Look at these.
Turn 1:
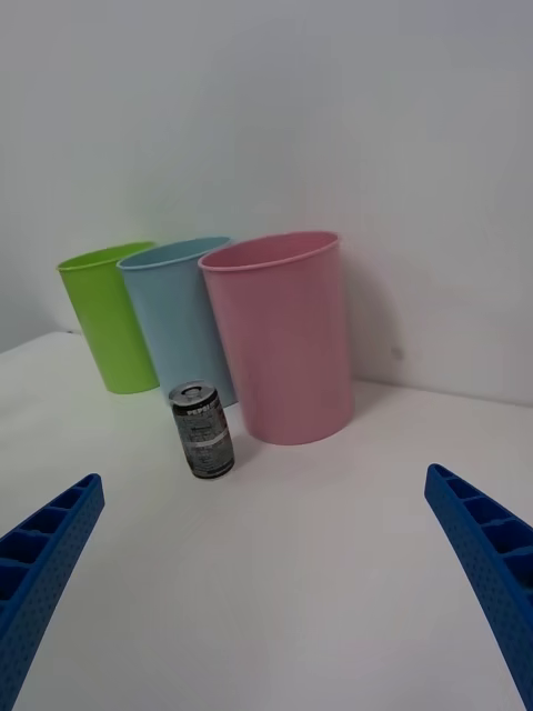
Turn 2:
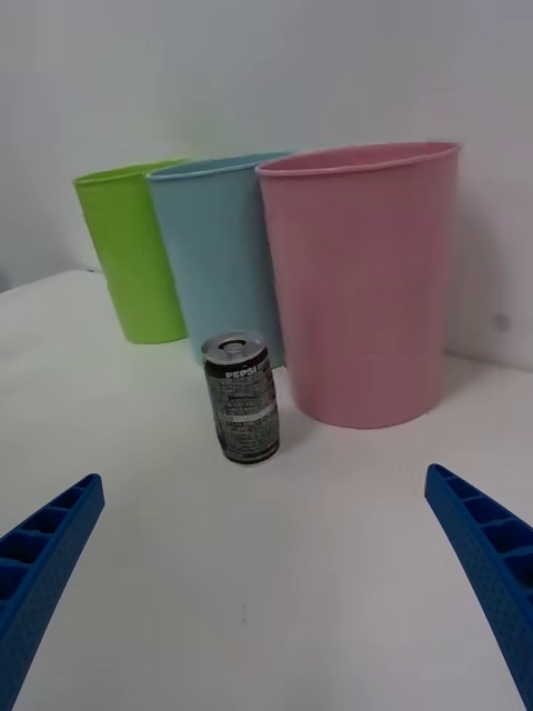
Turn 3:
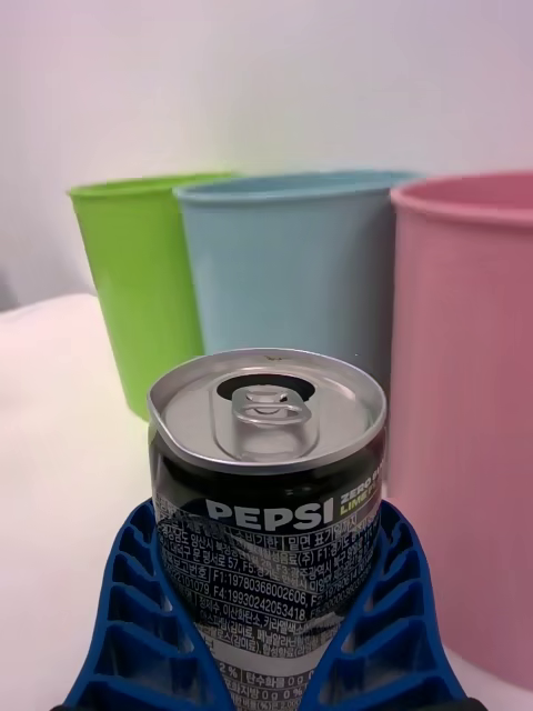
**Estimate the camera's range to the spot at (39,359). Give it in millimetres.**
601 mm

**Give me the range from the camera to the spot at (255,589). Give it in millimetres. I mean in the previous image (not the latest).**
273 mm

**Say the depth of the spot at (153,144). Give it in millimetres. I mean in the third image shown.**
544 mm

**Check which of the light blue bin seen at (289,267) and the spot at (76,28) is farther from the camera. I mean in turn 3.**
the spot at (76,28)

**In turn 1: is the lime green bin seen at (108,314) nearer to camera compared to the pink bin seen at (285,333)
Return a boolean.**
false

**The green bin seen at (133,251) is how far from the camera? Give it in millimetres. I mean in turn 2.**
548 mm

